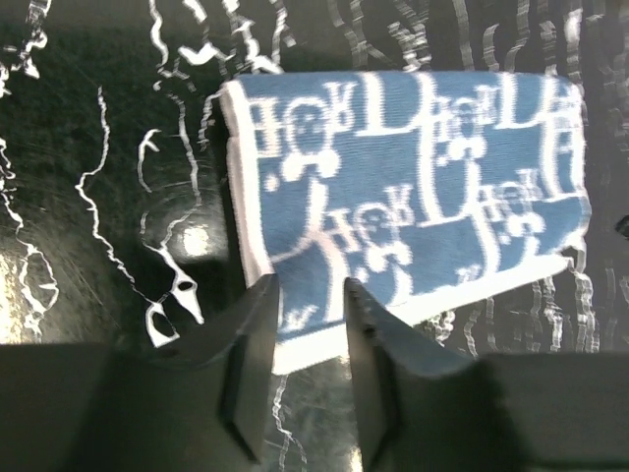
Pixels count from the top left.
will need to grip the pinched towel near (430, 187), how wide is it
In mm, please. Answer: Looks like 135 mm.
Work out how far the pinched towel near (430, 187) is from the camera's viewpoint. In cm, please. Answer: It's roughly 22.1 cm from the lens.
